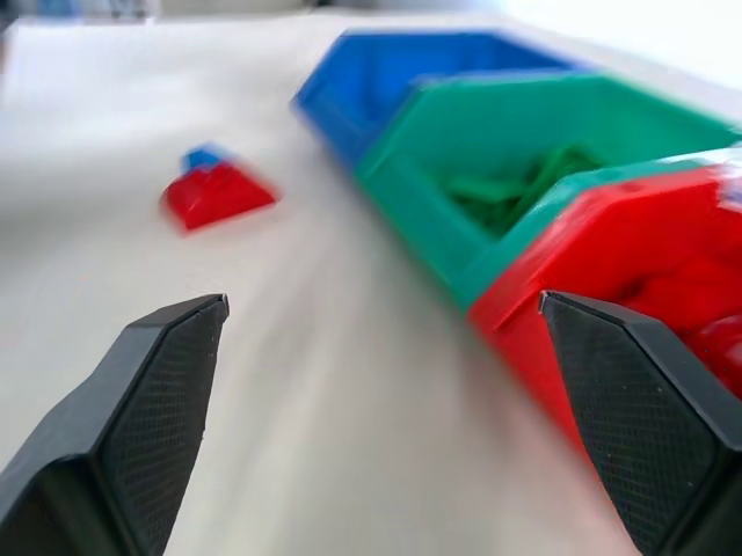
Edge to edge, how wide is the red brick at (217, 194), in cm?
Around 3.2 cm across.
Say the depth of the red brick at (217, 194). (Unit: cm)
26.6 cm from the camera.
